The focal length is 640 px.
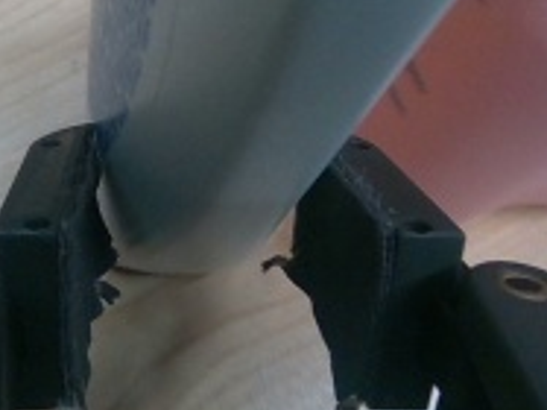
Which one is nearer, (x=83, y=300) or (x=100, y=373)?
(x=83, y=300)

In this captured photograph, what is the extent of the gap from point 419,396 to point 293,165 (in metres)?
0.032

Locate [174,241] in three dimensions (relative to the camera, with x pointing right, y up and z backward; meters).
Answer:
(-0.015, -0.005, -0.095)

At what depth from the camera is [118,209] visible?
9.5 centimetres

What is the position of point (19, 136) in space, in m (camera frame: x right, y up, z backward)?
(-0.055, 0.015, -0.129)

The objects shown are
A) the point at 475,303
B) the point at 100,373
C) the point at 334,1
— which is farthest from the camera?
the point at 100,373

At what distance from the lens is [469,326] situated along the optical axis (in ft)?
0.241

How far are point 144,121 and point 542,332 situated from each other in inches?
1.82

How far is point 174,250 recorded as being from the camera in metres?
0.097

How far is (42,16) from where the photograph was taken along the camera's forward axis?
0.143m

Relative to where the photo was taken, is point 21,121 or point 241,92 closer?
point 241,92

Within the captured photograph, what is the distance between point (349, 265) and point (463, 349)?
17mm

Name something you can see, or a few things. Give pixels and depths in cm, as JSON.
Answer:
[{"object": "white bottle", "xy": [253, 30], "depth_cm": 5.6}]

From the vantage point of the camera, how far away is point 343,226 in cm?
8.7

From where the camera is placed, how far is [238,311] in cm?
12.9

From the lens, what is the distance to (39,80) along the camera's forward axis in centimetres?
13.6

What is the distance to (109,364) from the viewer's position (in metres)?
0.117
